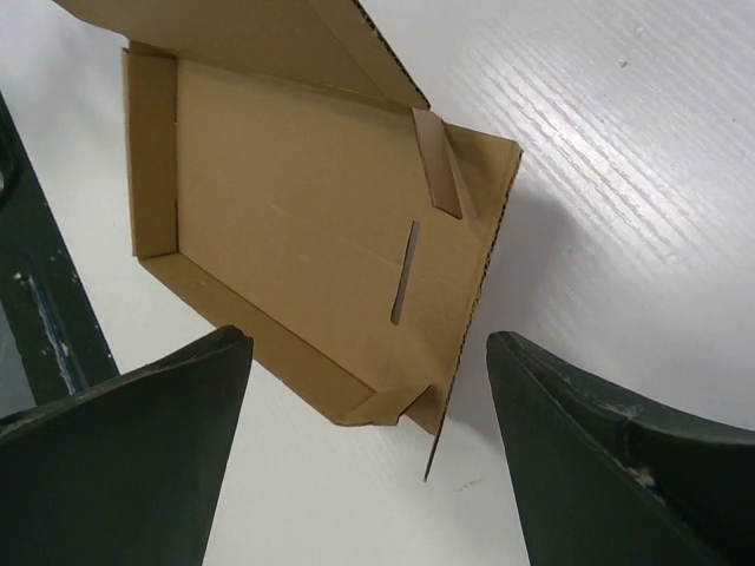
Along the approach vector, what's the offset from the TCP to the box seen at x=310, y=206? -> 0.100 m
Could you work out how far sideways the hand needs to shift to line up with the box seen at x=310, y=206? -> left 0.031 m
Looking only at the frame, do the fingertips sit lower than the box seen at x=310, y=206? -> yes
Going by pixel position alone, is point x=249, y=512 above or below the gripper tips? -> below
